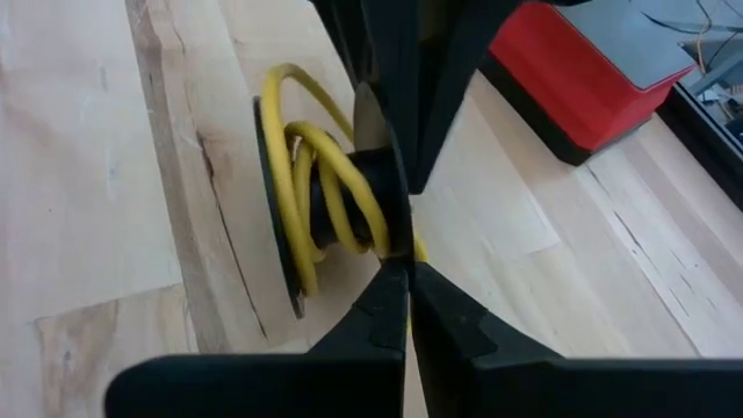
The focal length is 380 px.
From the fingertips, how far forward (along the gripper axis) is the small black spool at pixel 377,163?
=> 1.5cm
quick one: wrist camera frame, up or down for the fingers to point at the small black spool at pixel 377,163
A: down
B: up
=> B
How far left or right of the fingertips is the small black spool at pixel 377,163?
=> 0.9cm to the left
